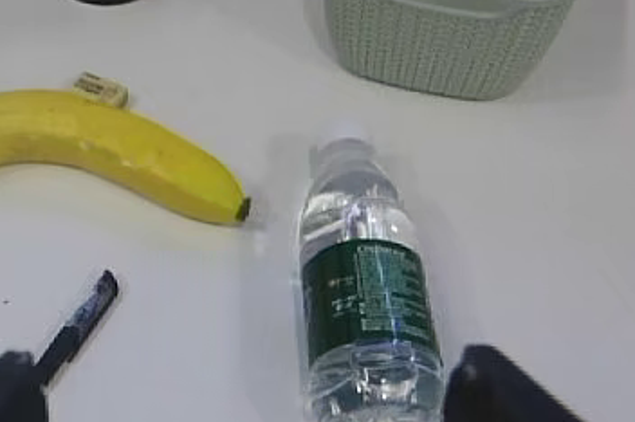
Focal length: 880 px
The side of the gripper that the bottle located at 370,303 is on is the right.
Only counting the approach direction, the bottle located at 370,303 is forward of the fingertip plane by 24 cm.
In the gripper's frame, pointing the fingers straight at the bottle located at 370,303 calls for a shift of 6 cm to the right and 14 cm down.
